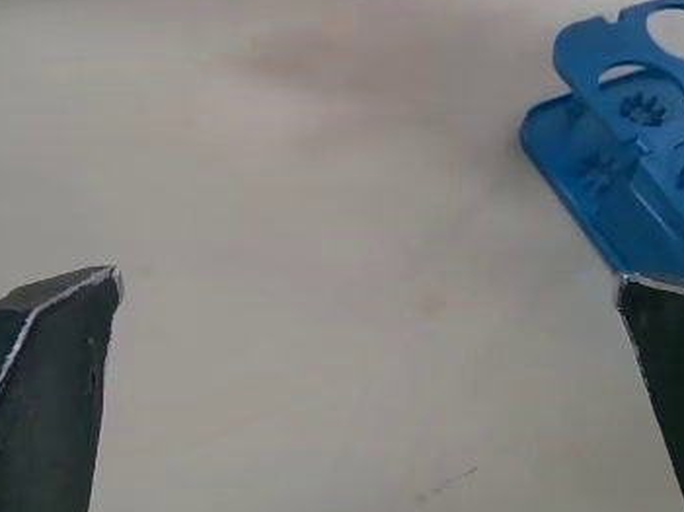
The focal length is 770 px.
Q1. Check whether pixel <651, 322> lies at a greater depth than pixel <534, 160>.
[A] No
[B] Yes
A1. [A]

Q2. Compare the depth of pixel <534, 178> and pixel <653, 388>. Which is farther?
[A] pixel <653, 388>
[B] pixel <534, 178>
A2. [B]

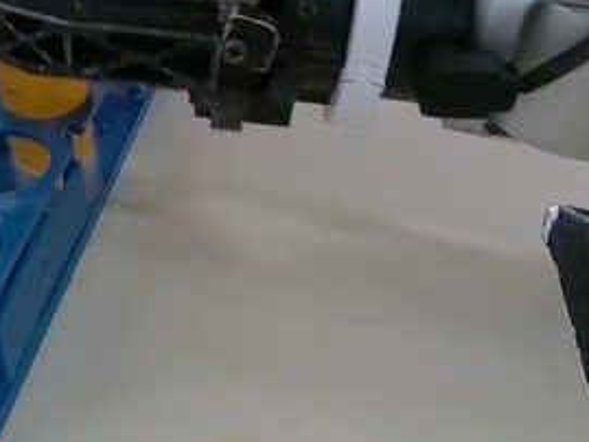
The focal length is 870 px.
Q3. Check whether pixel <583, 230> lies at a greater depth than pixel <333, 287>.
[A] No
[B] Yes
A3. [A]

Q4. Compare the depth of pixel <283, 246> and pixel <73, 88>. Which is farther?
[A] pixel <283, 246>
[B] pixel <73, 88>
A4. [A]

